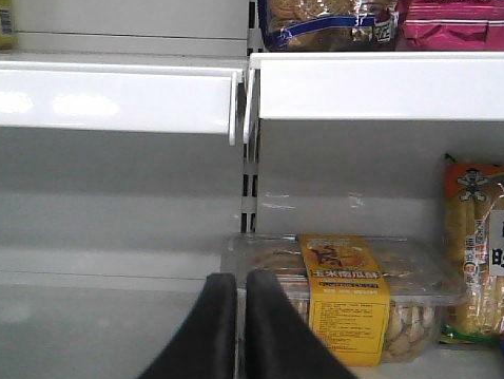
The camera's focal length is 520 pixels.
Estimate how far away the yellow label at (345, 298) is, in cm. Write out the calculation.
Real size ≈ 7.3 cm
Opposite edges: (310, 303), (389, 293)
Size in the image = sqrt((389 - 310)^2 + (303 - 293)^2) = 80 px
Depth = focal length * real size / size in the image = 520 * 7.3 / 80 = 47.5 cm
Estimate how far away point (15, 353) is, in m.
0.541
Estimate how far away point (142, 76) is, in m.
0.258
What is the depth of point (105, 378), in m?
0.502
